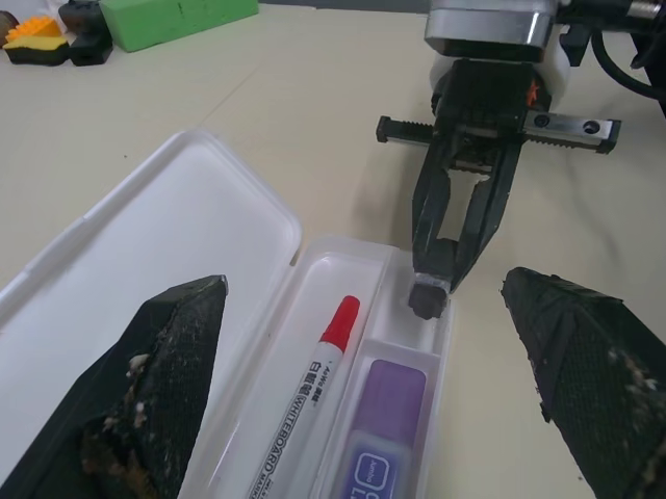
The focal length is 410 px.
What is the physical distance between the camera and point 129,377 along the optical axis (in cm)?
6.0

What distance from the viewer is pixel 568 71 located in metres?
0.202

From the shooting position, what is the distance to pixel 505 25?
14.2 cm

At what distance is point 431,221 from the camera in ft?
0.613

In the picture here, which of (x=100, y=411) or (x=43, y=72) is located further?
(x=43, y=72)

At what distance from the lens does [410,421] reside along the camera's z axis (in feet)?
0.586

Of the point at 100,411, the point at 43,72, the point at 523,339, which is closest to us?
the point at 100,411

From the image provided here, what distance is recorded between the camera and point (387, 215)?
28.7 centimetres

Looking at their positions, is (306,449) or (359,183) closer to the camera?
(306,449)

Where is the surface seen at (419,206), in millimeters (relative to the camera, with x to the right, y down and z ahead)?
(40, -21, 190)

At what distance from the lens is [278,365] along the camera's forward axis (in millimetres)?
214

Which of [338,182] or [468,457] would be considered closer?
[468,457]

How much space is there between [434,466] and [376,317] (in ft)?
0.259

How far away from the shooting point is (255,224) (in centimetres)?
22.5

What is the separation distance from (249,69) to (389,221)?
30.9 cm

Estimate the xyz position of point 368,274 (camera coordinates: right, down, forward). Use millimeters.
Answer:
(22, 15, 252)

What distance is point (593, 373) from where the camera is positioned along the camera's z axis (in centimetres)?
6.9

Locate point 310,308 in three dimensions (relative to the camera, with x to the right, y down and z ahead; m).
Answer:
(-0.013, 0.033, 0.237)

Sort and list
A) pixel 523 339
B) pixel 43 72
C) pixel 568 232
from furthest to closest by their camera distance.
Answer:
pixel 43 72, pixel 568 232, pixel 523 339

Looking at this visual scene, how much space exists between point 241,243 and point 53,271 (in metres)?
0.087

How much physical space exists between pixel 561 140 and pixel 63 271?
21.5 cm

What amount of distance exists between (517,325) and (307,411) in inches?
4.73

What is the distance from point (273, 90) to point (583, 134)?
333 mm
